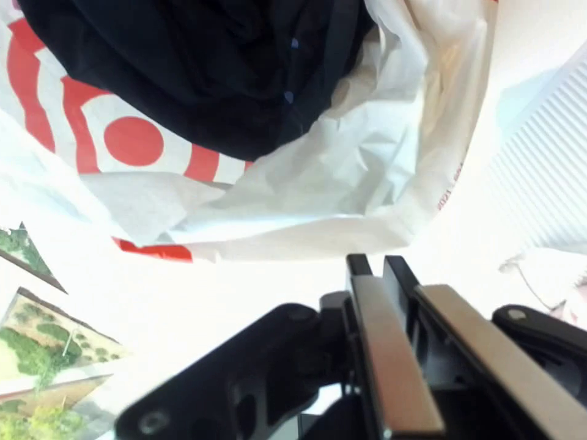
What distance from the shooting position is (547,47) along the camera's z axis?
1.306ft

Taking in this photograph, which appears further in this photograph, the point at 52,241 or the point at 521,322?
the point at 52,241

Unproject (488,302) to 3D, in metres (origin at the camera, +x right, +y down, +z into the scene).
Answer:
(0.179, 0.076, 0.409)

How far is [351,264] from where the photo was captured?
160 mm

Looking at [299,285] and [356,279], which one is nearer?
[356,279]

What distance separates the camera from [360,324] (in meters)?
0.110

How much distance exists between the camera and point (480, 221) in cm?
44.8

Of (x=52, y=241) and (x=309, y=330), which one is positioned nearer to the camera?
(x=309, y=330)

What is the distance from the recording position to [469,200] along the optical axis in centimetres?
46.9

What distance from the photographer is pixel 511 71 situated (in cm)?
41.3

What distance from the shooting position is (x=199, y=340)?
68.8cm

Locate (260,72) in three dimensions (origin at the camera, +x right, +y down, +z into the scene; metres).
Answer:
(-0.024, -0.107, 0.326)

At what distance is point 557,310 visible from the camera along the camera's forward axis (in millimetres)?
363

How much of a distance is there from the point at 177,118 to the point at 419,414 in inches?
12.01

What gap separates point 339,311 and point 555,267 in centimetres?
28.7

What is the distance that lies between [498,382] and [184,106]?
30.5 centimetres
